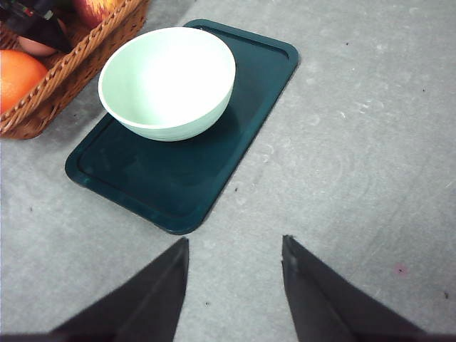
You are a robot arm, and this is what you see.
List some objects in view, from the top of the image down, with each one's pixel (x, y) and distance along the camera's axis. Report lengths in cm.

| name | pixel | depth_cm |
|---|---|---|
| brown egg | [31, 47] | 38.2 |
| orange fruit | [20, 72] | 32.9 |
| brown wicker basket | [68, 74] | 33.1 |
| light green bowl | [168, 84] | 36.4 |
| dark green tray | [173, 185] | 31.9 |

